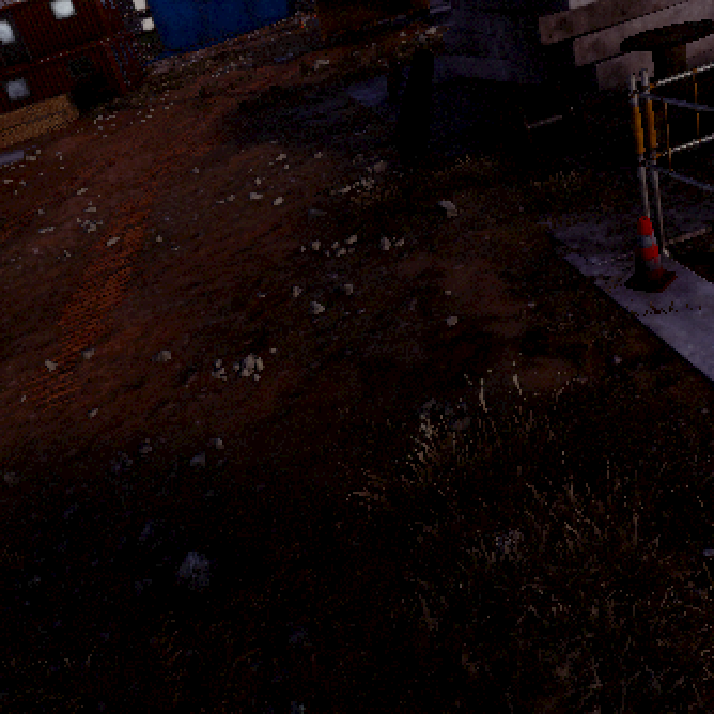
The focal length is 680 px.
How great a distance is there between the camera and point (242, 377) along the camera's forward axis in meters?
5.39

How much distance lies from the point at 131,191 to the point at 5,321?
4.77 metres

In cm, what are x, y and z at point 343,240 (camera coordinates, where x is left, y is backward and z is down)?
(16, -728, -129)

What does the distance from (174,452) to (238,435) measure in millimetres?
471

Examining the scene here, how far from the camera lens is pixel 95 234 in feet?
33.1

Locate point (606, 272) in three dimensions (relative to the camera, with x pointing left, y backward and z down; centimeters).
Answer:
(-187, -520, -67)

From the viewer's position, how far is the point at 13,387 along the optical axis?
20.5 feet

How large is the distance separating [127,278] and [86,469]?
11.3 feet

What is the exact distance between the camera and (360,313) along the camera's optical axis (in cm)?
576

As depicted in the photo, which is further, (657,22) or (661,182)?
(657,22)

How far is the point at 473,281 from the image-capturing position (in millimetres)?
5626

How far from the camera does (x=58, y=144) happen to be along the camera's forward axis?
67.4 ft

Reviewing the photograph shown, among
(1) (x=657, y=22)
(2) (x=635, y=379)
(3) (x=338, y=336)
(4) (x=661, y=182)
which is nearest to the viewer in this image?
(2) (x=635, y=379)

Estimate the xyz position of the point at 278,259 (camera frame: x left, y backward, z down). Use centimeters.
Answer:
(86, -731, -109)

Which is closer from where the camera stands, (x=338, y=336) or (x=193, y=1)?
(x=338, y=336)

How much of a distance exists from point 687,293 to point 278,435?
2900 millimetres

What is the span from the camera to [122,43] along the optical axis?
105 ft

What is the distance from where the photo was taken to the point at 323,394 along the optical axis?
486cm

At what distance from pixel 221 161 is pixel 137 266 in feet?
12.4

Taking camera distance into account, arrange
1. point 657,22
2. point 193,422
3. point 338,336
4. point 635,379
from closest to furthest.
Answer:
1. point 635,379
2. point 193,422
3. point 338,336
4. point 657,22

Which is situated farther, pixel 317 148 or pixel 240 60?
pixel 240 60

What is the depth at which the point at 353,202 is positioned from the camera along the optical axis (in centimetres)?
754

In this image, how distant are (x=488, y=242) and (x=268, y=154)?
6.45 m
